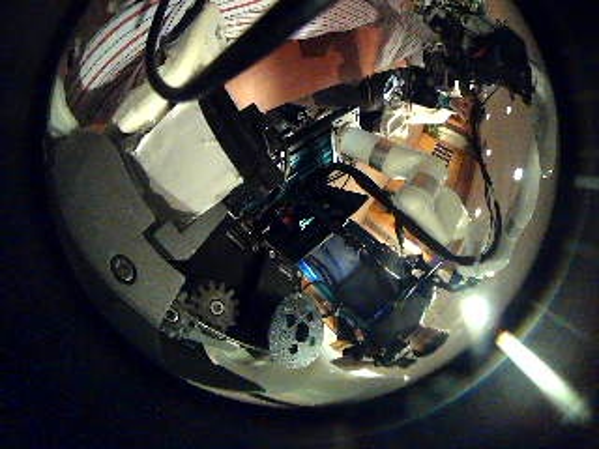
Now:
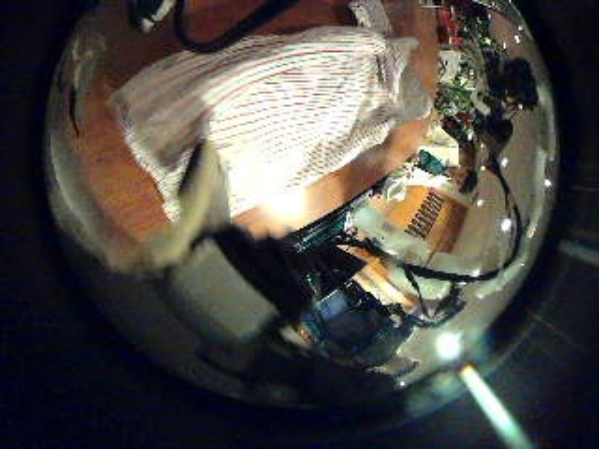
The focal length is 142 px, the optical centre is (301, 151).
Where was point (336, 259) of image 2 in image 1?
[330, 198]
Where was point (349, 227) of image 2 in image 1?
[337, 155]
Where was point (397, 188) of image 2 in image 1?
[397, 121]
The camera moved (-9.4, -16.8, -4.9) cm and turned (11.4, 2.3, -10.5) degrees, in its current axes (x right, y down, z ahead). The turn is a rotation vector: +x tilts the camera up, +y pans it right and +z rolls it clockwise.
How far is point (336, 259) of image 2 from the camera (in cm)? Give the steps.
Same point in image 1: (330, 198)
Lens distortion: too large to triangulate
Depth by eye ≈ 46.2 cm
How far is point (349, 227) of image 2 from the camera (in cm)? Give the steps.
Same point in image 1: (337, 155)
Lens distortion: too large to triangulate
Depth by eye ≈ 51.5 cm
